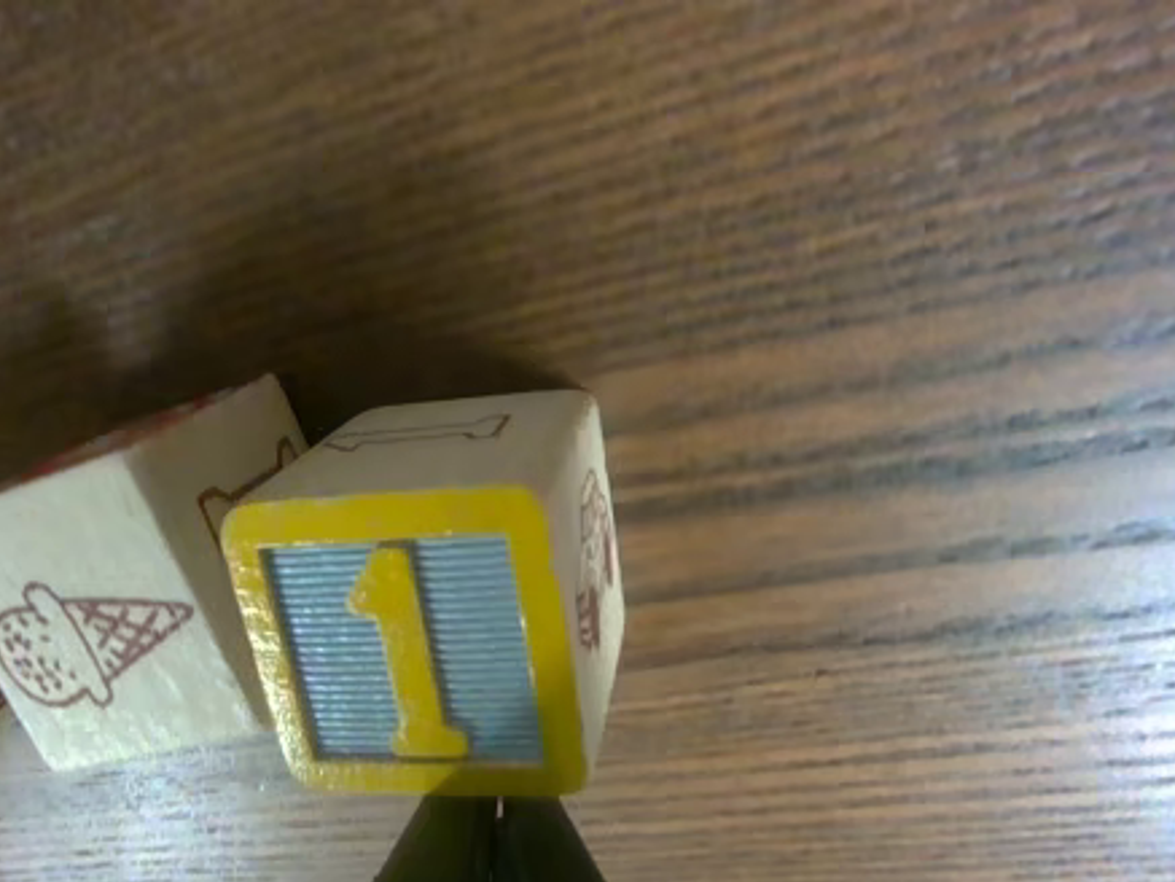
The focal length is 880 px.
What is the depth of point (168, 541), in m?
0.079
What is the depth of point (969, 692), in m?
0.099
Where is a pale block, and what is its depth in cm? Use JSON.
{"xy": [420, 549], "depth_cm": 7.2}
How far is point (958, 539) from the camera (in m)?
0.093
